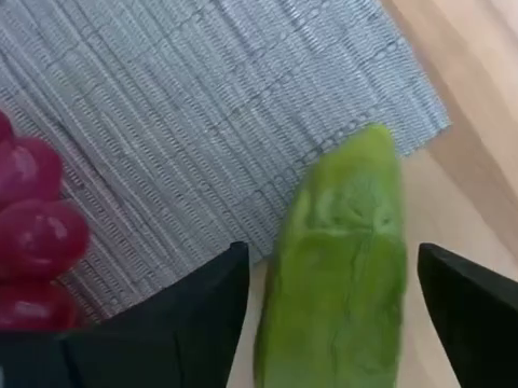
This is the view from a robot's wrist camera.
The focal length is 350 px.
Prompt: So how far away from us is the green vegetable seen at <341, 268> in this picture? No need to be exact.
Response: It's about 94 mm away.

